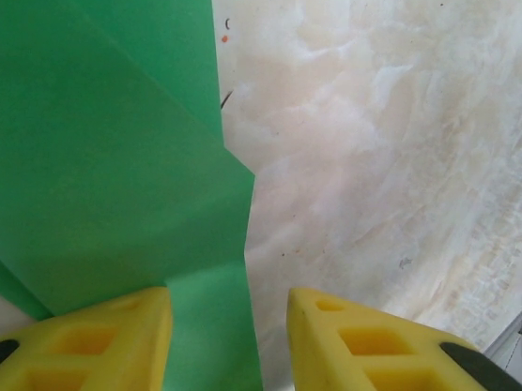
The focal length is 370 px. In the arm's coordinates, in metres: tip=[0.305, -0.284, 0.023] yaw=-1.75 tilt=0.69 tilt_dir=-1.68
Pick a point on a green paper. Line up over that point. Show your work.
Green paper: pixel (72, 128)
Spot straight below the gripper: (213, 290)
Offset right in the picture ≈ -0.028 m
Offset up in the picture ≈ 0.051 m
Picture right, in the arm's axes = (cos(yaw), sin(yaw)) = (cos(-1.75), sin(-1.75)) = (-0.178, -0.984)
Picture up, in the arm's axes = (-sin(yaw), cos(yaw)) = (0.984, -0.178)
Move = offset right * picture right + offset up * picture up = -0.028 * (-0.178, -0.984) + 0.051 * (0.984, -0.178) = (0.055, 0.018) m
Target = tip + move = (0.305, -0.284) + (0.055, 0.018) = (0.360, -0.266) m
Distance to move = sqrt(0.055^2 + 0.018^2) = 0.058 m
Lined up before moving (within 0.02 m)? 0.058 >= 0.02, so no
